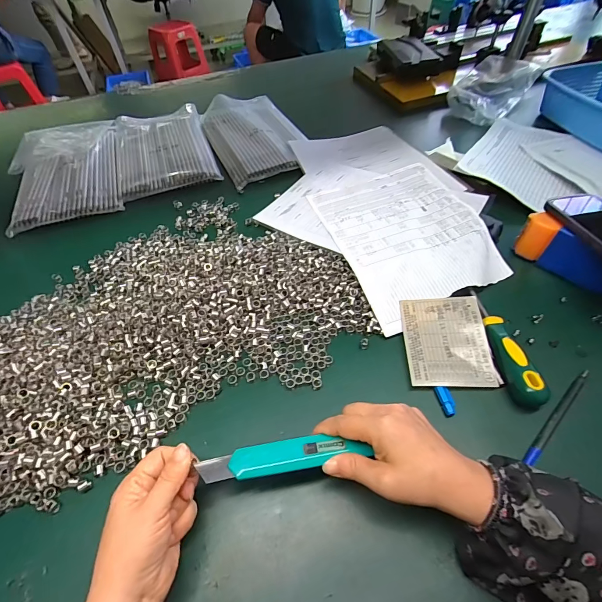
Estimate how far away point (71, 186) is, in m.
0.650
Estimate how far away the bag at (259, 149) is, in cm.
72.6
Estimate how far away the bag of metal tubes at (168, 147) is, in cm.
71.1
